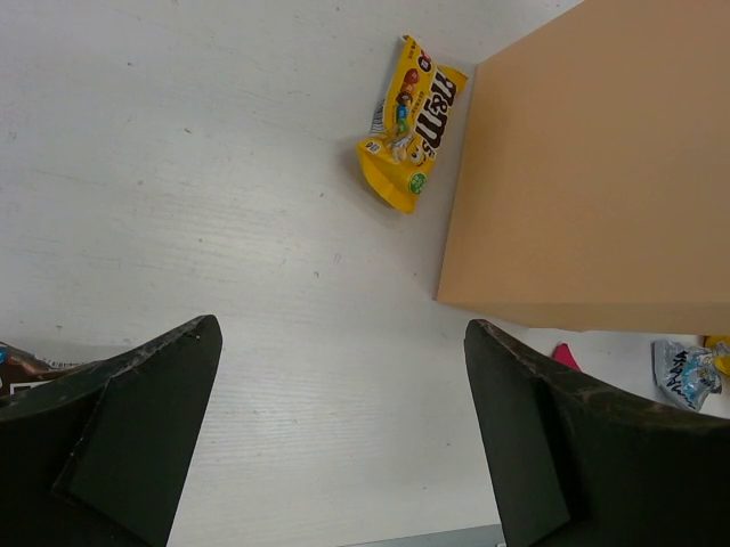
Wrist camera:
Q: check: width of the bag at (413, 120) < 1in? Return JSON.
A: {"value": false}
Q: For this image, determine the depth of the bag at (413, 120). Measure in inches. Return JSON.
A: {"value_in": 12.6}
